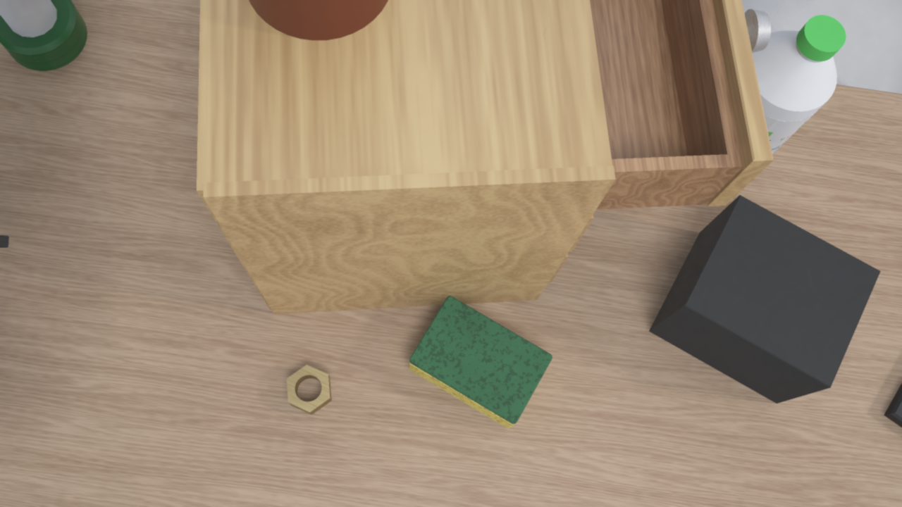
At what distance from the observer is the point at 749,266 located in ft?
2.043

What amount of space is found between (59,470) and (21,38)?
14.01 inches

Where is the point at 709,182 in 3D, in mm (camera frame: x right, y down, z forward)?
(154, -43, 502)

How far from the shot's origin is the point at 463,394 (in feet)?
2.096

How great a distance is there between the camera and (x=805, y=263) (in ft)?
2.054

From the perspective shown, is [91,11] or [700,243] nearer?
[700,243]

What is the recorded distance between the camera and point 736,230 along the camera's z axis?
2.069 feet

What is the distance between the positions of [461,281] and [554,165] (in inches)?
7.66

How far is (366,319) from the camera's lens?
68.6cm

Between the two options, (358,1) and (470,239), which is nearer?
(358,1)

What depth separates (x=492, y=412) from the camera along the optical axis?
0.636m

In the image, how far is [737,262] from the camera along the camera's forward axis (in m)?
0.623

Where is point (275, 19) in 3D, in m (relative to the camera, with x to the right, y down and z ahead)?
(-0.095, -0.126, 0.453)

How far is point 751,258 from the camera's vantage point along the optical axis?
0.625m

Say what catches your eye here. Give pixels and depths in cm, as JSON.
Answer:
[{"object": "nut", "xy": [301, 377], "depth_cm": 65.3}]

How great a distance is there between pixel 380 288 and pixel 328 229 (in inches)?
5.63

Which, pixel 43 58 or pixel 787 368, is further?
pixel 43 58

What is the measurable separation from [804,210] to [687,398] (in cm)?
20.3
